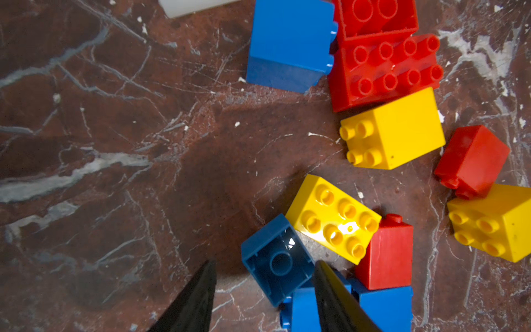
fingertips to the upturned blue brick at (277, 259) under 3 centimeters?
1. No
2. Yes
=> 2
